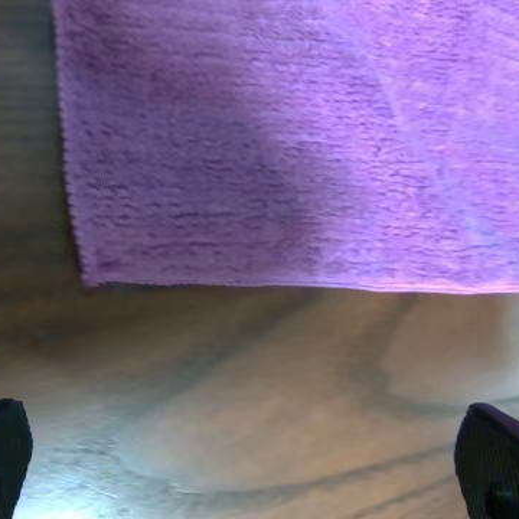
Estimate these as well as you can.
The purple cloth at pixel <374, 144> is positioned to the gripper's right.
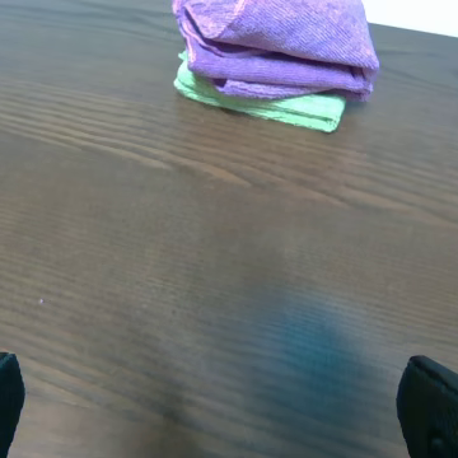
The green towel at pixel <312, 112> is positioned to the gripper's right.
